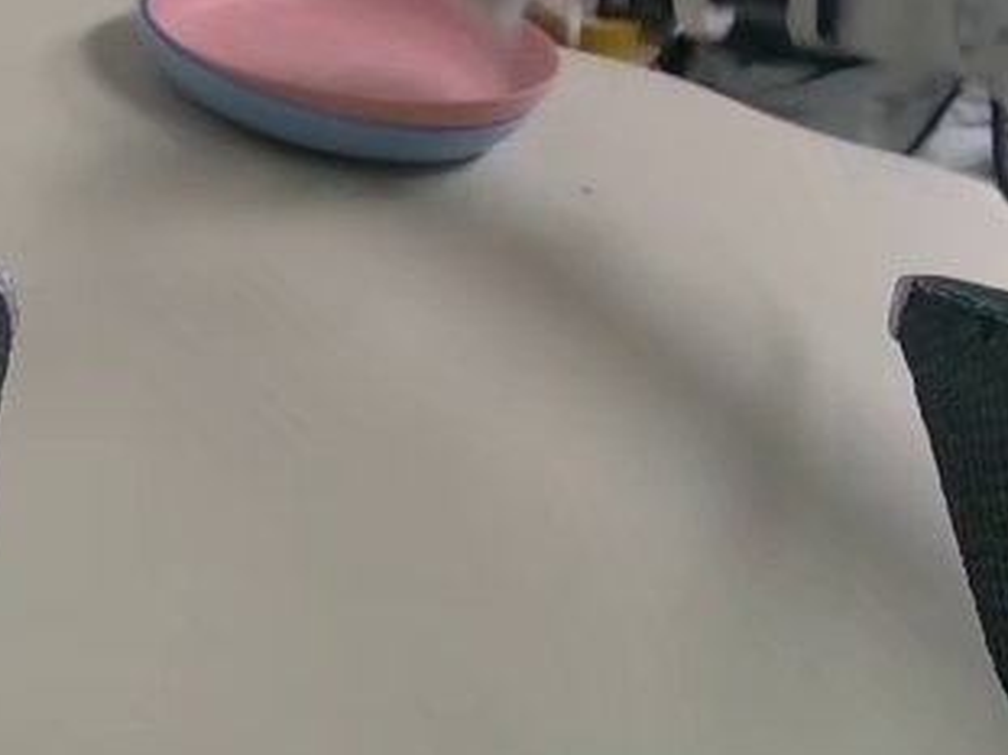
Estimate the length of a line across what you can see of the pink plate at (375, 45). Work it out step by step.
Physical size: about 18.8 cm
Endpoints: (145, 7), (555, 76)
Apparent size = sqrt((555 - 145)^2 + (76 - 7)^2) = 416 px
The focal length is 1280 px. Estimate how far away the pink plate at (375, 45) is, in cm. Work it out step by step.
Distance = focal length * physical size / apparent size = 1280 * 18.8 / 416 = 57.8 cm
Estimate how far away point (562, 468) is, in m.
0.36
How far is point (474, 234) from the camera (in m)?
0.48
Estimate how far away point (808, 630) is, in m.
0.32
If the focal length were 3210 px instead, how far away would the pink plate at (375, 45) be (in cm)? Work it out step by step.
Distance = focal length * physical size / apparent size = 3210 * 18.8 / 416 = 145.1 cm
